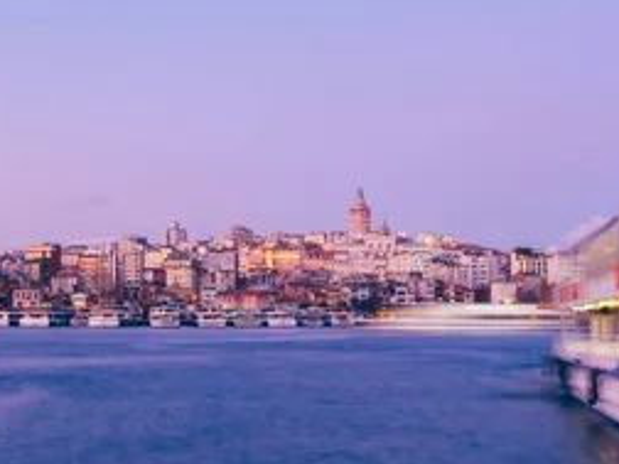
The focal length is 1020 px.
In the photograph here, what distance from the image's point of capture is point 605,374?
123 ft

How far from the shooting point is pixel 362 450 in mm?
34449

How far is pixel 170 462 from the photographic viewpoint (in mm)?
32156

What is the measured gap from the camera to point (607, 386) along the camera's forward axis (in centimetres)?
3773

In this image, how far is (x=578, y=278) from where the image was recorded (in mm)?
47830

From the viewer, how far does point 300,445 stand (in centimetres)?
3588

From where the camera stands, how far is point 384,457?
32642mm

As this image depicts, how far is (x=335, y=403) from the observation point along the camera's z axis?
52.2 m

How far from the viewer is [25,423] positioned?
141ft
